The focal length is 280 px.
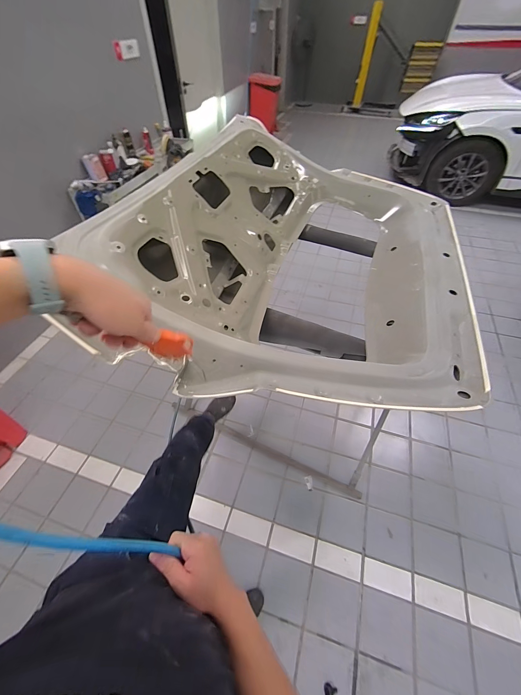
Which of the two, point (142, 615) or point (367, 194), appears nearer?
point (142, 615)

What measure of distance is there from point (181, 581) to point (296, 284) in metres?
2.289

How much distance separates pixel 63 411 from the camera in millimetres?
1706

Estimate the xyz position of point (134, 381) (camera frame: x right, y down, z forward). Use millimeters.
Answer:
(-821, 219, 1853)

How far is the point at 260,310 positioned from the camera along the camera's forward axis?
88.7cm

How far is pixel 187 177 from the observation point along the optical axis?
908 mm

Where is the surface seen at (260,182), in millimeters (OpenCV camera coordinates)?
(-1, -681, 1173)

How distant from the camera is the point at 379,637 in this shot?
1.158 meters

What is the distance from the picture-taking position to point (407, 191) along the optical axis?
1.257 meters

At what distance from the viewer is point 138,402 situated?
5.728 ft

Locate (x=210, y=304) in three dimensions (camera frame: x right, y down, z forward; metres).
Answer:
(-0.129, -0.111, 0.726)

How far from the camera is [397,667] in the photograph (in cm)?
110.8

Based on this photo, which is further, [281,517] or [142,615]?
[281,517]

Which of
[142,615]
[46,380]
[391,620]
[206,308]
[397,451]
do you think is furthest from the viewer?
[46,380]

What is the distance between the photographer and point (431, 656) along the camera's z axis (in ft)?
3.709

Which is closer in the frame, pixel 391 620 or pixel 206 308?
pixel 206 308

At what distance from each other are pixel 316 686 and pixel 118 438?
1.376 m

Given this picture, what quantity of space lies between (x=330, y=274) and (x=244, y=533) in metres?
2.080

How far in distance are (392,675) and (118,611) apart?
55.03 inches

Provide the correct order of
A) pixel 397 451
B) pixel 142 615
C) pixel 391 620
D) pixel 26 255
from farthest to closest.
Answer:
pixel 397 451 > pixel 391 620 > pixel 142 615 > pixel 26 255

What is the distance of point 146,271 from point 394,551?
158.8cm

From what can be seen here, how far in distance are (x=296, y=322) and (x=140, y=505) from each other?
0.643 metres

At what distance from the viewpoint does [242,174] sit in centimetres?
110.2
